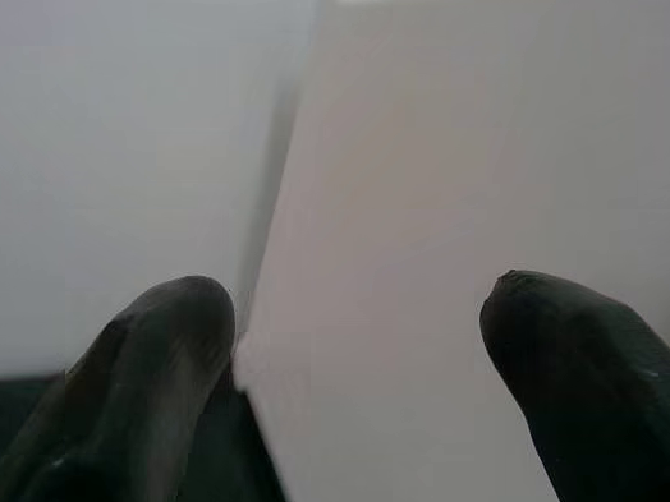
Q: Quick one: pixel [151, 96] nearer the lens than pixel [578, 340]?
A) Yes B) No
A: B
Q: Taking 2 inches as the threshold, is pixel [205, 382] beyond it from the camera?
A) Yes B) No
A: A
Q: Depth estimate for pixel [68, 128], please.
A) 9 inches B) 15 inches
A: B
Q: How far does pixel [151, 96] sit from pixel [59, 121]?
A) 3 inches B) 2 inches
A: A
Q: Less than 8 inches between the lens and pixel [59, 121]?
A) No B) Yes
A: A
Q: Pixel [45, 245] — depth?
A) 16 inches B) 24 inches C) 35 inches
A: A
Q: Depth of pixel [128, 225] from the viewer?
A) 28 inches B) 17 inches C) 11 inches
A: B
